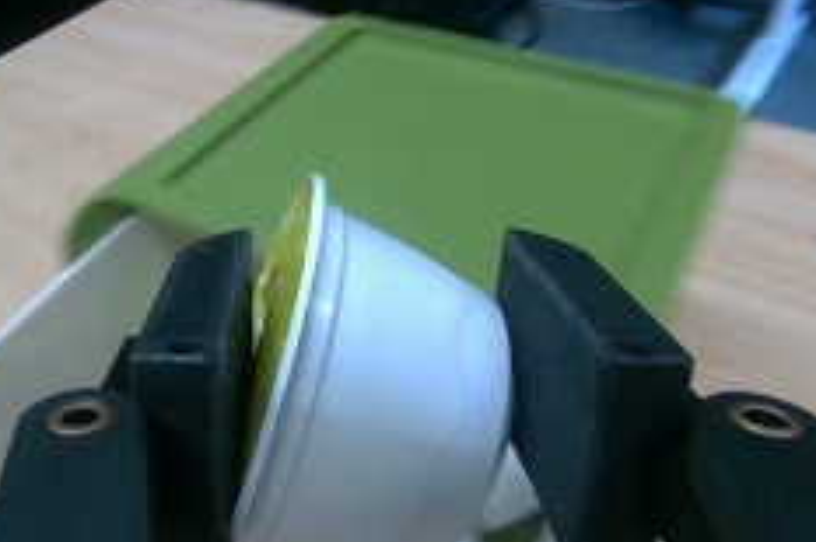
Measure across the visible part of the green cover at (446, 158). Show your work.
Real size ≈ 14.2 cm
Edge pixels: (184, 132), (714, 186)
Apparent size = √((714 − 184)² + (186 − 132)²) = 533 px
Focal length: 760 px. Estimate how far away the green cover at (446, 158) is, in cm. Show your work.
Depth = focal length × real size ÷ apparent size = 760 × 14.2 ÷ 533 = 20.2 cm
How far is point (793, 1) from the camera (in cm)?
153.3
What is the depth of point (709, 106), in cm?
21.3
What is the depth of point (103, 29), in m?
0.584
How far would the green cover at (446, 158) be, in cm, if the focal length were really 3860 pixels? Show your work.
Depth = focal length × real size ÷ apparent size = 3860 × 14.2 ÷ 533 = 102.8 cm
